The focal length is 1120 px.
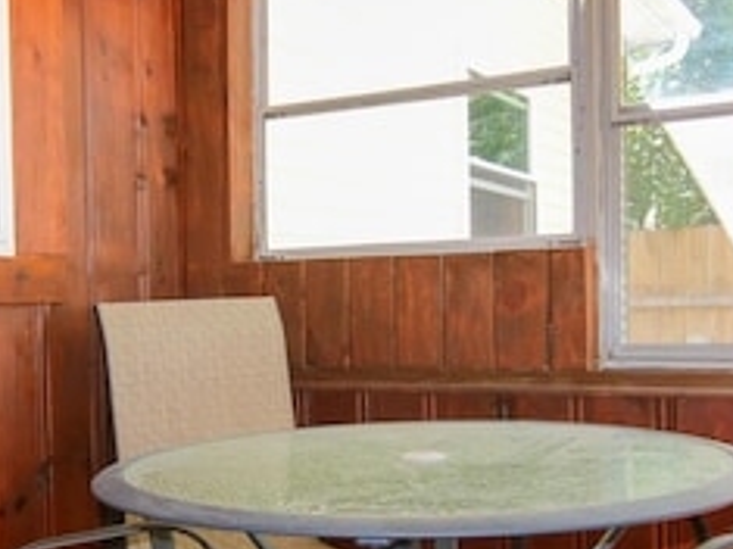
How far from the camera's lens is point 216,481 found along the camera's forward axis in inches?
62.1

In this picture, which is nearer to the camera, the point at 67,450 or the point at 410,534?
the point at 410,534

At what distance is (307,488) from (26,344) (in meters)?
1.36

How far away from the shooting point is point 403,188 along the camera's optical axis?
3.06 meters

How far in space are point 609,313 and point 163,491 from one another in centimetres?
153

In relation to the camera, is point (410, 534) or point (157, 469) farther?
point (157, 469)

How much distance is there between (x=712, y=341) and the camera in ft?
8.62

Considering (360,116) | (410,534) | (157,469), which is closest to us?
(410,534)

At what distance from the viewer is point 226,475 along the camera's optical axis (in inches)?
64.4

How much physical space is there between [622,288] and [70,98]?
4.78 feet

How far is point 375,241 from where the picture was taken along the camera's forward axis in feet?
10.1

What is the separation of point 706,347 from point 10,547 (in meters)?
1.69

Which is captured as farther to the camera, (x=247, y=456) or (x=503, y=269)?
(x=503, y=269)

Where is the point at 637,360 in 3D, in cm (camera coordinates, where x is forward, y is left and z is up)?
(270, -65, -21)

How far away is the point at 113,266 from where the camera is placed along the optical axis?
2.97 metres

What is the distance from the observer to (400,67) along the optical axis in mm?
3109

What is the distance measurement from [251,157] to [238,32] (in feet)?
1.16

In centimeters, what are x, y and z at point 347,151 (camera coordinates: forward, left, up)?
(316, 5, 34)

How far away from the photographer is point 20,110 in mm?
2674

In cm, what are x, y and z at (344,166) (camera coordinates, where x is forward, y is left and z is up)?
(317, 6, 30)

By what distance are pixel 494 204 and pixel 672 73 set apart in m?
0.53

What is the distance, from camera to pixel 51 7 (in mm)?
2775

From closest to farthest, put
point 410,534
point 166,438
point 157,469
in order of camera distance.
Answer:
point 410,534, point 157,469, point 166,438
